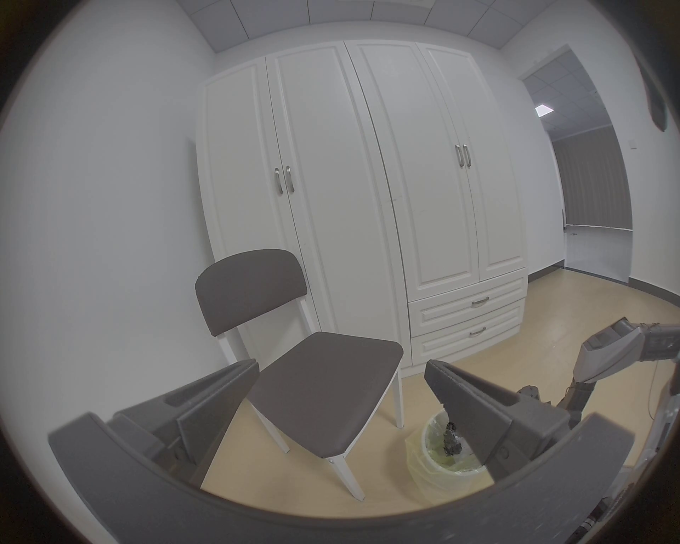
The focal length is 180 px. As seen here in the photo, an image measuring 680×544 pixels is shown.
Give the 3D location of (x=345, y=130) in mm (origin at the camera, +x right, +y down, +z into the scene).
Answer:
(23, -577, 630)

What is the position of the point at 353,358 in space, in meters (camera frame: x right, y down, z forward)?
(0.040, 0.252, 0.507)

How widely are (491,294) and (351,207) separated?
32.74 inches

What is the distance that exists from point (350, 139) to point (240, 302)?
723 mm

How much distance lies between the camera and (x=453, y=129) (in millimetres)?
628

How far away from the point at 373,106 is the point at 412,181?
1.225ft

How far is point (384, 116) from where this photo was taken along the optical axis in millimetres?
619

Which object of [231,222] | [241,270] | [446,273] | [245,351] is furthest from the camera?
[245,351]

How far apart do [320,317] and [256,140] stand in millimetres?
803

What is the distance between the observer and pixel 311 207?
69.1cm

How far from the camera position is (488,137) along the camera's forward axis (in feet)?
2.065

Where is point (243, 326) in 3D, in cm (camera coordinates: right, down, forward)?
(-44.8, 25.1, 77.7)

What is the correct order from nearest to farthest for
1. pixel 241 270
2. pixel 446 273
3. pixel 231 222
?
pixel 241 270 → pixel 231 222 → pixel 446 273

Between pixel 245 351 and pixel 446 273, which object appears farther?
pixel 245 351

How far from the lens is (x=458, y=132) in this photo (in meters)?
0.631

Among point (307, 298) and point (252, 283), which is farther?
point (307, 298)

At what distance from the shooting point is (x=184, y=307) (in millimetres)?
700

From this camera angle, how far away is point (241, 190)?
0.665m

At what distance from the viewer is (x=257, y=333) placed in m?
0.785

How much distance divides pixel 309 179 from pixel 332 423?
2.523ft

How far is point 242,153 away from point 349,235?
0.577 m

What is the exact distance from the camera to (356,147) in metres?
0.647

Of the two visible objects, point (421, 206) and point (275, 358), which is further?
point (275, 358)
